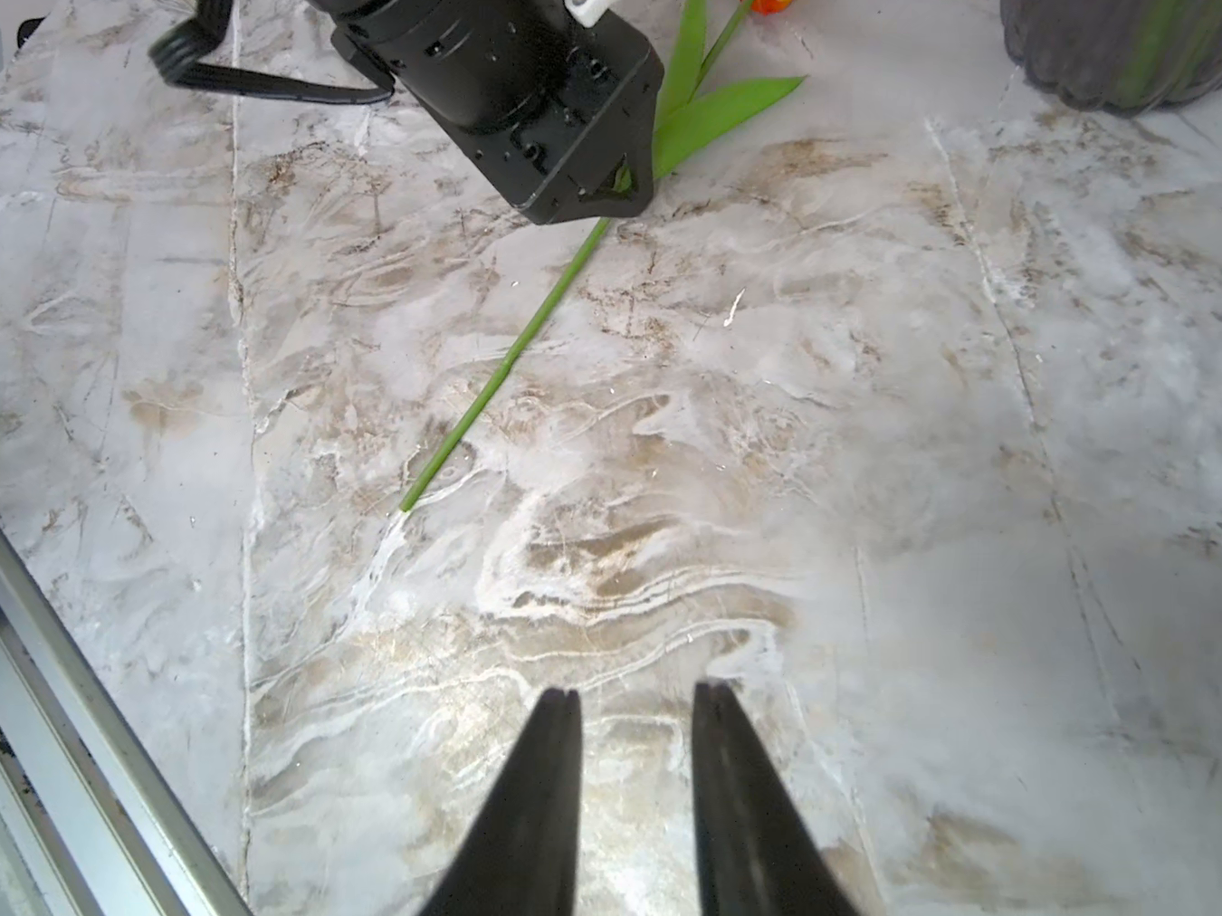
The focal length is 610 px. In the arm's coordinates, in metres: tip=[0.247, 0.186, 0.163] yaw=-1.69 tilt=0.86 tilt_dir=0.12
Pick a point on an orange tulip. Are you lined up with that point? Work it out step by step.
Orange tulip: pixel (505, 370)
Where the gripper would land if lowered straight down: (745, 661)
Error right in the image ≈ -0.107 m
Error up in the image ≈ 0.117 m
Image right, in the arm's axes = (cos(yaw), sin(yaw)) = (cos(-1.69), sin(-1.69)) = (-0.119, -0.993)
Image up, in the arm's axes = (-sin(yaw), cos(yaw)) = (0.993, -0.119)
Move = error right × image right + error up × image up = -0.107 × (-0.119, -0.993) + 0.117 × (0.993, -0.119) = (0.129, 0.092) m
Target = tip + move = (0.247, 0.186) + (0.129, 0.092) = (0.376, 0.278) m
Length of the move = √(0.129² + 0.092²) = 0.158 m
Lined up (within 0.02 m)? 0.158 ≥ 0.02, so no
